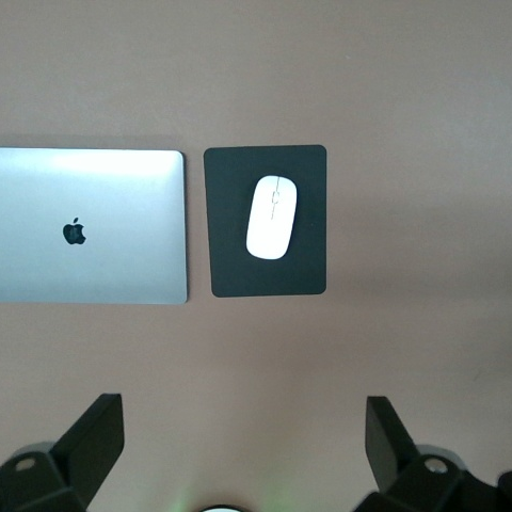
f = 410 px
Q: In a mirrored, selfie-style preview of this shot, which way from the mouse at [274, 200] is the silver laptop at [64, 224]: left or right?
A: right
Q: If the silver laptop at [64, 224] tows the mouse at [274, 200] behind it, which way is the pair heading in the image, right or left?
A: left
